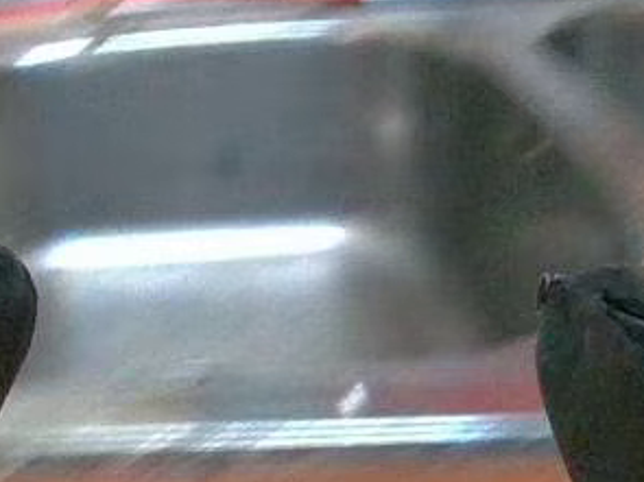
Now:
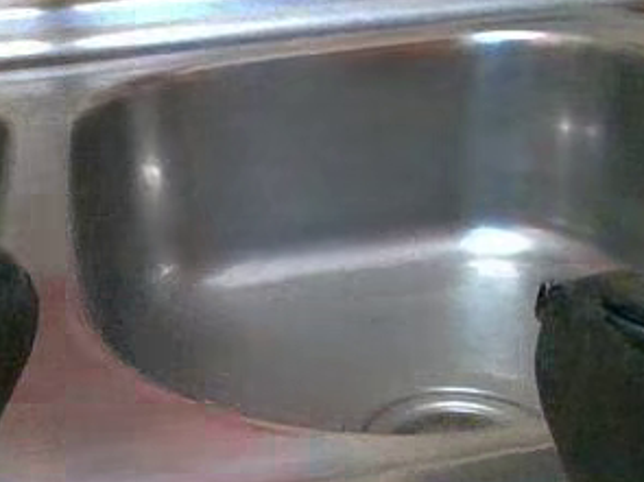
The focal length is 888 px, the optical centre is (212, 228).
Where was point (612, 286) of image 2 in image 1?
on the gripper
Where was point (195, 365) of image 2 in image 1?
hidden
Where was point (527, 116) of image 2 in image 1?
out of view
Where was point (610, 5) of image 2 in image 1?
out of view
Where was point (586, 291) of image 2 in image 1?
on the gripper
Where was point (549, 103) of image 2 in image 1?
out of view
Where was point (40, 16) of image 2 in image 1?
out of view
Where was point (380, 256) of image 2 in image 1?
out of view
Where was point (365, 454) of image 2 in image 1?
out of view
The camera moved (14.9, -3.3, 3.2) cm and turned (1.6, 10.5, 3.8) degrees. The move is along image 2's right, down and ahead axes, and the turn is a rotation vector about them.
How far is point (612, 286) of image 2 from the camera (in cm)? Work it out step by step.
Same point in image 1: it moves with the camera, so can't triangulate
Depth by eye ≈ 8.9 cm
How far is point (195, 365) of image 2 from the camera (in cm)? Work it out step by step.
Same point in image 1: hidden, so can't triangulate
Depth by eye ≈ 49.4 cm
